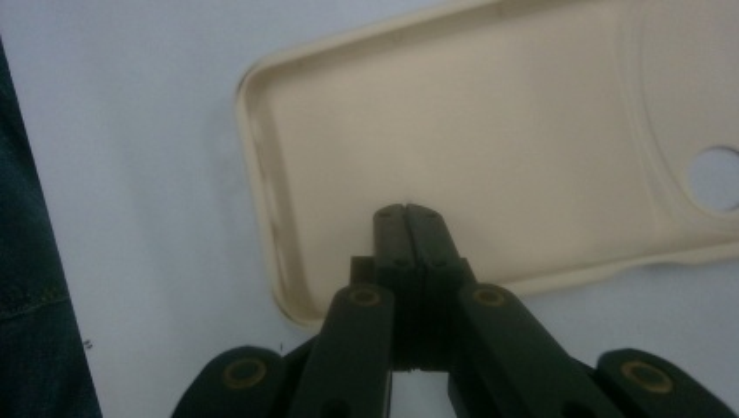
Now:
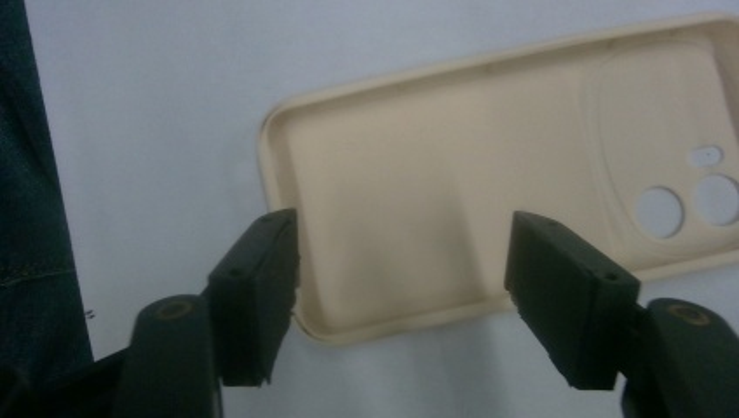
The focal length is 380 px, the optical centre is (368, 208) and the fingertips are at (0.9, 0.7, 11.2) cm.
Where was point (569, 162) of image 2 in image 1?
[601, 123]
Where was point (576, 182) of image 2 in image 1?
[610, 146]
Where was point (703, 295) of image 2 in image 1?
out of view
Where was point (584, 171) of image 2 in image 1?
[621, 133]
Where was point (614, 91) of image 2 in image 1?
[659, 30]
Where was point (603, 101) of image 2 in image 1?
[645, 44]
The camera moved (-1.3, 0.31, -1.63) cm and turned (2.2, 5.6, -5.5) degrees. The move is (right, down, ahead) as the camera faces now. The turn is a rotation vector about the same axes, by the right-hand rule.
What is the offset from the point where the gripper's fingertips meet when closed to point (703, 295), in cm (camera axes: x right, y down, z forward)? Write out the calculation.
Same point in image 1: out of view, so can't triangulate
Depth ≈ 12.6 cm
Right of the camera = (x - centre x) · depth / focal length = (703 - 368) · 12.6 / 380 = 11.1 cm
Down from the camera = (y - centre y) · depth / focal length = (295 - 208) · 12.6 / 380 = 2.9 cm
Offset = (right, down, depth) - fingertips = (11.1, 2.9, 12.6) - (0.9, 0.7, 11.2) = (10.2, 2.2, 1.4) cm
Is that point where the fingertips would close? no
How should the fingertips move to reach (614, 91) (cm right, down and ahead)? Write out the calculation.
Same point in image 1: (659, 30)
Lens distortion: small
Corrected for the turn = (659, 30) rotated by (-2.2, -5.6, 5.5) degrees = (614, 83)
Parallax in y = 83 - 91 = -8 px, too small to triangulate
Depth ≈ 13.2 cm
Right of the camera = (x - centre x) · depth / focal length = (614 - 368) · 13.2 / 380 = 8.5 cm
Down from the camera = (y - centre y) · depth / focal length = (91 - 208) · 13.2 / 380 = -4.1 cm
Offset = (right, down, depth) - fingertips = (8.5, -4.1, 13.2) - (0.9, 0.7, 11.2) = (7.6, -4.8, 2.0) cm
Is that point where the fingertips would close? no
